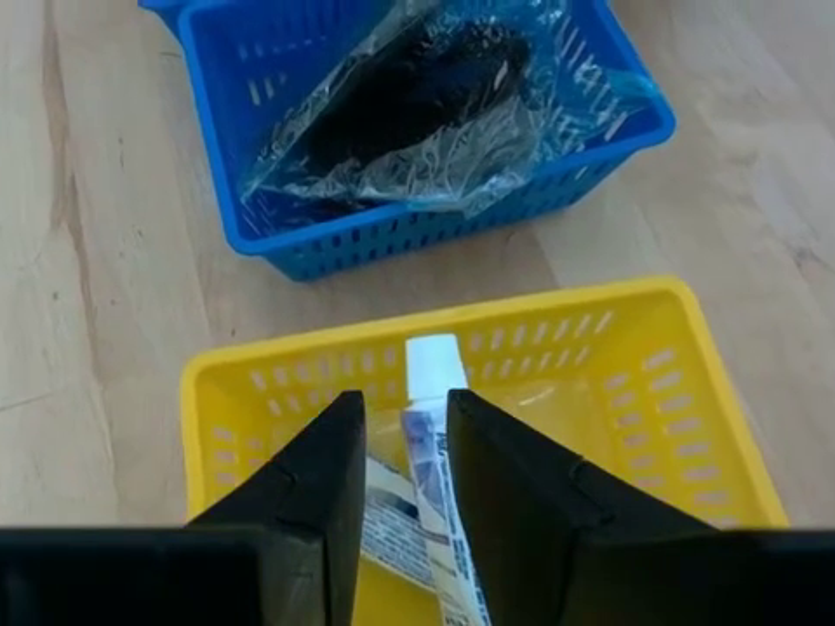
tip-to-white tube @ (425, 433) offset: right by 1.0 cm / down by 2.6 cm / forward by 3.3 cm
